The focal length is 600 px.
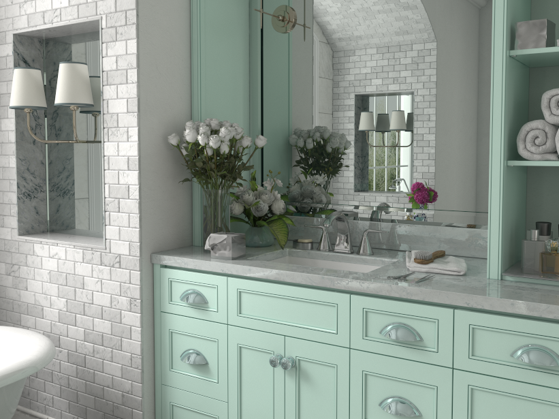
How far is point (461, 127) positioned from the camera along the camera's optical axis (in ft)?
9.00

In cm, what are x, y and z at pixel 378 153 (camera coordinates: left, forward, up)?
(-50, 298, 28)

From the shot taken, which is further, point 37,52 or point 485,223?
point 37,52

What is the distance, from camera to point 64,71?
2877mm

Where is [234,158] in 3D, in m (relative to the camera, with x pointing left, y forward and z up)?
(0.21, 2.88, 0.24)

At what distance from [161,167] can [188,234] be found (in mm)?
398

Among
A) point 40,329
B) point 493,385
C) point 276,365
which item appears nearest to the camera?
point 493,385

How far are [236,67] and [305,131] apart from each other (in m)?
0.52

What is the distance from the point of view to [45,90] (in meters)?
3.41

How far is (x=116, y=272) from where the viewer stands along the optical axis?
9.61ft

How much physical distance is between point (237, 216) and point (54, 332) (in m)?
1.13

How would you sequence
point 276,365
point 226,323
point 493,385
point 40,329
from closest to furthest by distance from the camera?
point 493,385 → point 276,365 → point 226,323 → point 40,329

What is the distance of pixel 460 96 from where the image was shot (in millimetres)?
2733

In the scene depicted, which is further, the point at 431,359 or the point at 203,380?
the point at 203,380

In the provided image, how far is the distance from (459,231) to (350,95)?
869 mm

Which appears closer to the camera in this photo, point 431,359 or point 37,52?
point 431,359

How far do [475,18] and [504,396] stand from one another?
1.62 m

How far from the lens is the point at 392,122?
9.61ft

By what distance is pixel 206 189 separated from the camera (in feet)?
9.67

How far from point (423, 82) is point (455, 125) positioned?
26 cm

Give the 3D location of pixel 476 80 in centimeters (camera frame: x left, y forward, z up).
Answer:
(-89, 269, 59)

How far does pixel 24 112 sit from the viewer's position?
3.32 metres

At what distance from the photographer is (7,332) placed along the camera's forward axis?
9.73ft
